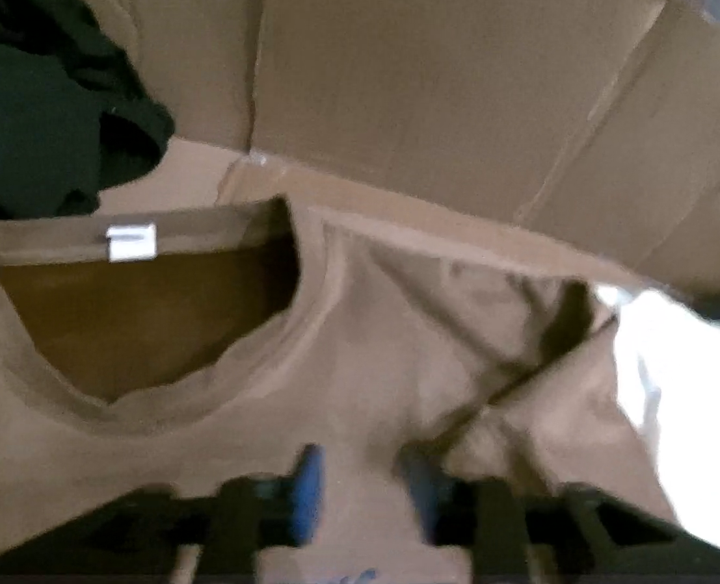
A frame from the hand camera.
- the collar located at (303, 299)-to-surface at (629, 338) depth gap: 8 centimetres
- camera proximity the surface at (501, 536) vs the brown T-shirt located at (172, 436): the surface at (501, 536)
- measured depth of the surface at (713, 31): 20 centimetres
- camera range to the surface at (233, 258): 26 centimetres
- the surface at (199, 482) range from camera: 19 centimetres
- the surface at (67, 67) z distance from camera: 26 centimetres
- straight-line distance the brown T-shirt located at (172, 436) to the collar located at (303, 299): 9 centimetres
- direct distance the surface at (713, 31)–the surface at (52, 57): 40 centimetres
